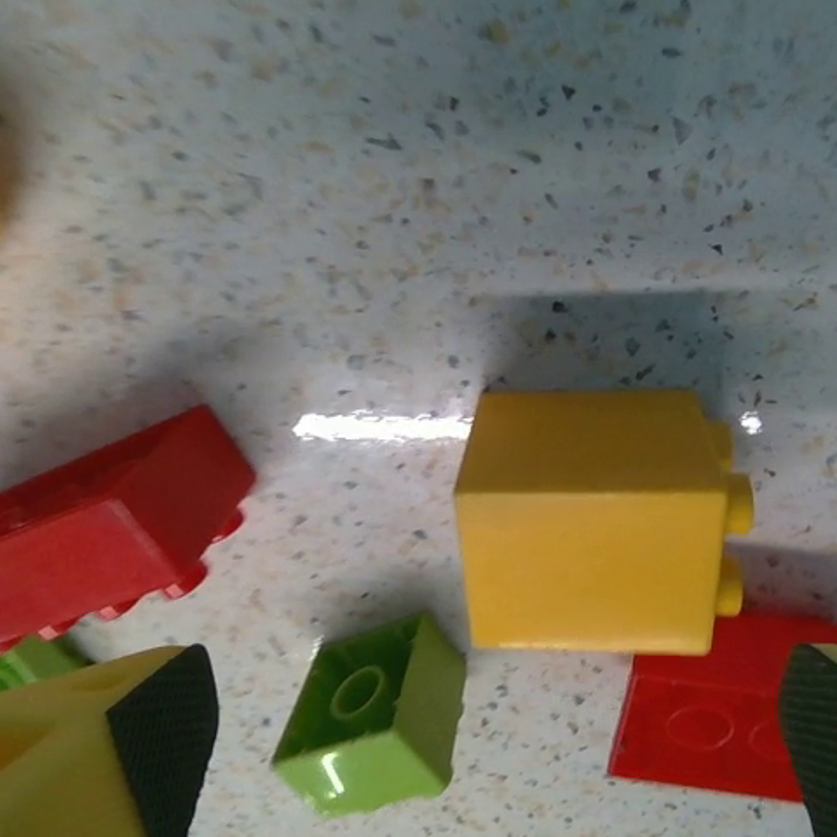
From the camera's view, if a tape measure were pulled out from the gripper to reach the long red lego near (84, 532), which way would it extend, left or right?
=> left
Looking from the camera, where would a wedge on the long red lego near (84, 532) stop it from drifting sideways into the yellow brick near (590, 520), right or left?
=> right
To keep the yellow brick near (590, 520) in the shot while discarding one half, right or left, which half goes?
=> left
